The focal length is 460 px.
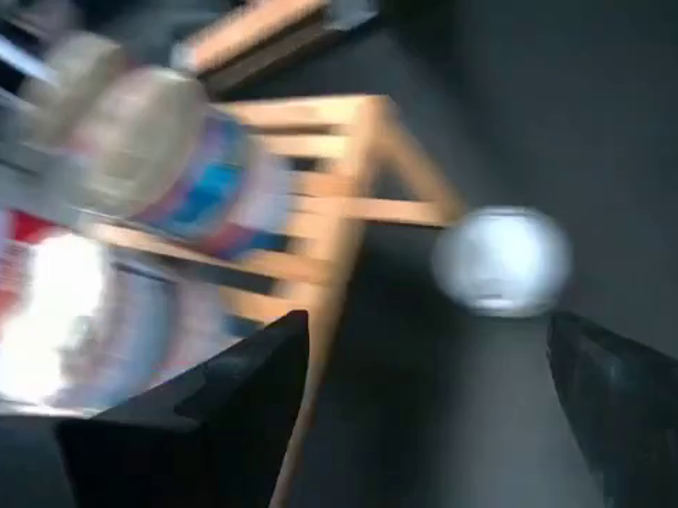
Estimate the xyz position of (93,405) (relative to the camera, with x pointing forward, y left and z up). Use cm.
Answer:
(21.3, 10.9, -6.8)

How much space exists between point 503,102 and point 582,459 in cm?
31.7

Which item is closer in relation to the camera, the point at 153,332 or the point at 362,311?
the point at 153,332

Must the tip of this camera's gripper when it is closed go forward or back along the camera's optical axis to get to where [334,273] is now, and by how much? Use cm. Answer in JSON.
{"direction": "forward", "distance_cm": 14.9}

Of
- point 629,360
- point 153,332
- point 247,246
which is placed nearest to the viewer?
point 629,360

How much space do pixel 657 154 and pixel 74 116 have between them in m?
0.41

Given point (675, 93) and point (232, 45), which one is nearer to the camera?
point (675, 93)

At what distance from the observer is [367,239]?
456 mm

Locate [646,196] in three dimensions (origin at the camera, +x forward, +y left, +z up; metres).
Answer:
(0.330, -0.236, 0.044)

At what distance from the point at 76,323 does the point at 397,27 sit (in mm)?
486

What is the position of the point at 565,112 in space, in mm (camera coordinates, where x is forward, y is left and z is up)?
(390, -202, 127)

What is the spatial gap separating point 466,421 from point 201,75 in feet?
2.08

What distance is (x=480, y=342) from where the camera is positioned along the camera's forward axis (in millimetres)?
359

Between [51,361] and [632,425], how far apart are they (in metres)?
0.22

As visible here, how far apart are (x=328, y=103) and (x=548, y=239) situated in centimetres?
18.6

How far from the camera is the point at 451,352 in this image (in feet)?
1.21

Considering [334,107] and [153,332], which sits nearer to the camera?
[153,332]

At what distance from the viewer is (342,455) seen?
0.39 metres

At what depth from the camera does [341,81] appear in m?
0.56

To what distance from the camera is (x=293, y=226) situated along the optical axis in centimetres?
28.1

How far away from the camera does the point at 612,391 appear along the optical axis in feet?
0.25

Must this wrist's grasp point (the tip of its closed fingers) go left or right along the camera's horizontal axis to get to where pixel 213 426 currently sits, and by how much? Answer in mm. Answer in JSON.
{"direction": "left", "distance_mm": 36}

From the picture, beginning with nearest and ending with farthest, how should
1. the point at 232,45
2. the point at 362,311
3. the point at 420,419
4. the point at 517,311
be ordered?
the point at 517,311 → the point at 420,419 → the point at 362,311 → the point at 232,45

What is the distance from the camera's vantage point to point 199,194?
237mm

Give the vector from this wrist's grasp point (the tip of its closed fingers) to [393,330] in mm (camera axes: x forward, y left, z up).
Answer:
(297, -29, -49)

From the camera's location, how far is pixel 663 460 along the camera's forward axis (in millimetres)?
64

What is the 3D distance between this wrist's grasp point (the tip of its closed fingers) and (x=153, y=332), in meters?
0.16
